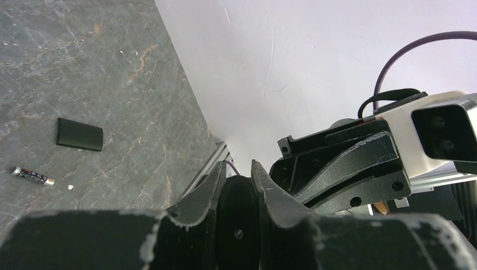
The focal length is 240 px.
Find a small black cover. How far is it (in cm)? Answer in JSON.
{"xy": [80, 135], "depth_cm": 35.0}
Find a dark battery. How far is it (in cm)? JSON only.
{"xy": [20, 171], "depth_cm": 26.8}
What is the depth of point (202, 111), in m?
0.82
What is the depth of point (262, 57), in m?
0.71
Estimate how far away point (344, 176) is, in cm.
18.2
